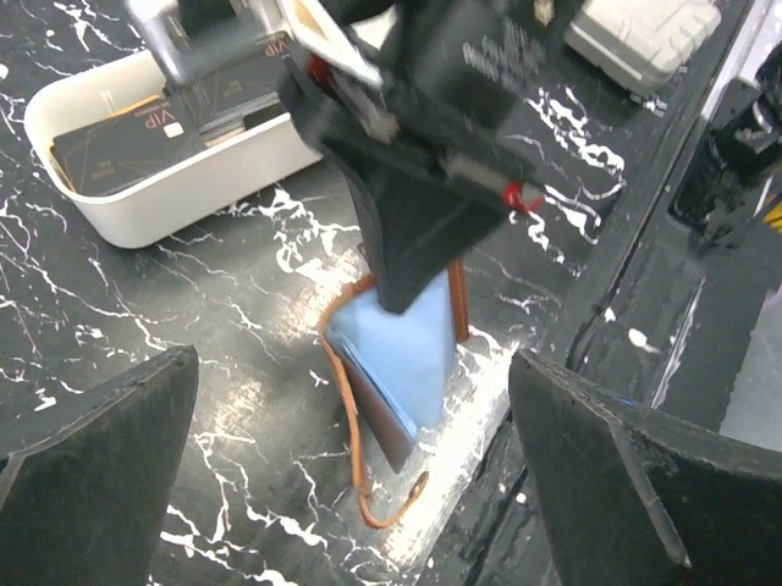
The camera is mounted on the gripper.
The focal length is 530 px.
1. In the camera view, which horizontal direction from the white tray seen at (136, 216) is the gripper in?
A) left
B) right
B
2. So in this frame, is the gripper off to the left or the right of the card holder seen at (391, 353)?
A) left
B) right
A
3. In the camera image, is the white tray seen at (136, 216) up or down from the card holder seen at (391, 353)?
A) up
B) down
A
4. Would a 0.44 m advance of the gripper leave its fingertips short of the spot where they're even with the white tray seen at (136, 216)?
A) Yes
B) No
B
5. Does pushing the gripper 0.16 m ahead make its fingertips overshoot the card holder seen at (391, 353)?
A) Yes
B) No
A
